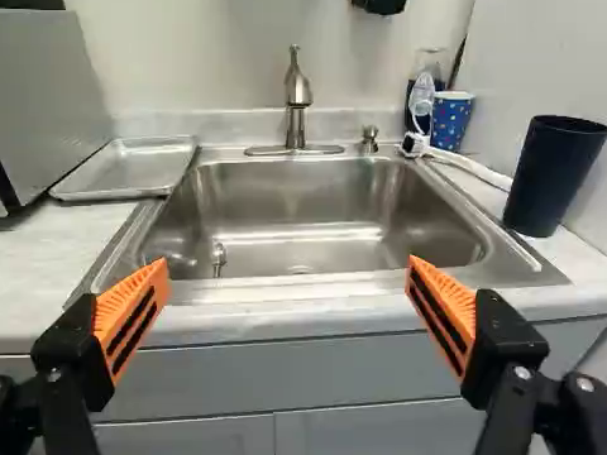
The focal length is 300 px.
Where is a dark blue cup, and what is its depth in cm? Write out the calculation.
Position in the image: (555, 176)
Edge pixels: (535, 237), (572, 118)
Size in the image = √((572 - 535)² + (237 - 118)²) = 125 px
Actual size ≈ 18.4 cm
Distance from the camera = focal length × actual size / size in the image = 300 × 18.4 / 125 = 44.2 cm
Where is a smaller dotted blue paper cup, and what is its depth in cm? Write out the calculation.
Position in the image: (449, 120)
Edge pixels: (433, 118), (468, 123)
Size in the image = √((468 - 433)² + (123 - 118)²) = 35 px
Actual size ≈ 8.0 cm
Distance from the camera = focal length × actual size / size in the image = 300 × 8.0 / 35 = 68.6 cm
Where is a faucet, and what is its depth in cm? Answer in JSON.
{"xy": [297, 103], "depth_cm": 69.8}
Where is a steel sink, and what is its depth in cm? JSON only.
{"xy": [305, 212], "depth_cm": 80.4}
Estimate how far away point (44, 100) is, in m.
0.565
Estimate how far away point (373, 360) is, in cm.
39.2
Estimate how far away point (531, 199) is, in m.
0.444
